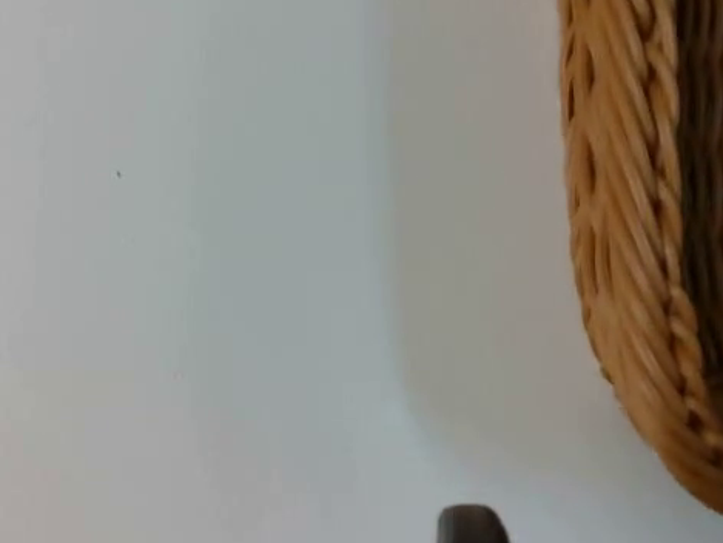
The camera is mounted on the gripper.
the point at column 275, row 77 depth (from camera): 236 mm
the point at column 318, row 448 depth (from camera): 227 mm
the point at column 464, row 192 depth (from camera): 245 mm
